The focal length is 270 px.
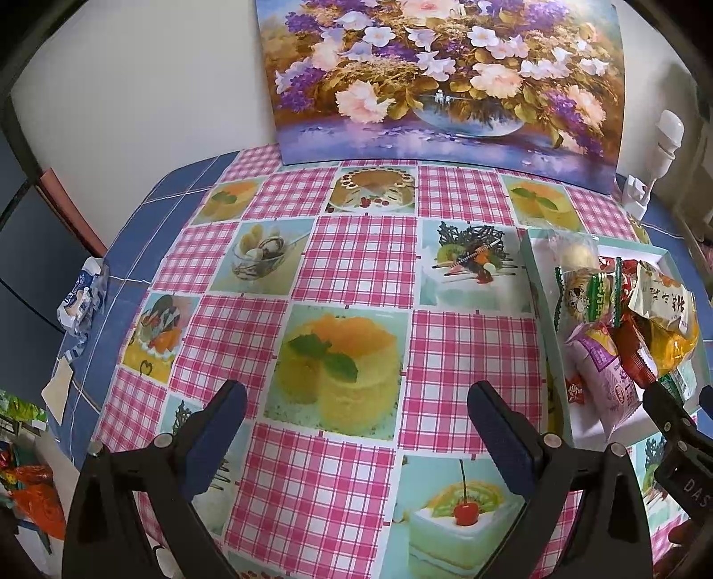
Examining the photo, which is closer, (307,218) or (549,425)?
(549,425)

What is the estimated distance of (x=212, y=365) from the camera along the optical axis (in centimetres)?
24.7

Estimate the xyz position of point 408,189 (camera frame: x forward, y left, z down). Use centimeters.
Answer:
(33.4, -7.1, -15.3)

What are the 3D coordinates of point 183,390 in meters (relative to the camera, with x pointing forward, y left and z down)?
(0.236, 0.180, 0.089)

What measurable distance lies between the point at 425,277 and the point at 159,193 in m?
0.65

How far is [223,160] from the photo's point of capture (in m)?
0.50

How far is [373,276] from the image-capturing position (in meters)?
0.27

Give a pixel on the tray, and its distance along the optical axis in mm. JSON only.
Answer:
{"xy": [533, 267], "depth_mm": 224}

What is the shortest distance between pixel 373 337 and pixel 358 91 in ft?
1.15

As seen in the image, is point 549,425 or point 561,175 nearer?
point 549,425

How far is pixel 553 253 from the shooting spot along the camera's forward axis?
0.704ft

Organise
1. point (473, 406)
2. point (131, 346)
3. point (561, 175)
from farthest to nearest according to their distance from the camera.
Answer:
1. point (561, 175)
2. point (131, 346)
3. point (473, 406)

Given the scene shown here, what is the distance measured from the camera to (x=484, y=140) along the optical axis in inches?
12.50

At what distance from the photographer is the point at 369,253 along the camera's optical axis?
0.29m

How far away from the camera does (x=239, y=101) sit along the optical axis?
417 millimetres

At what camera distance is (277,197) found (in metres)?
0.37

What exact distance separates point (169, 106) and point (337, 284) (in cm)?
66.1

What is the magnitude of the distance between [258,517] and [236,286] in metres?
0.24

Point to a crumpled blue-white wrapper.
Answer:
(83, 298)
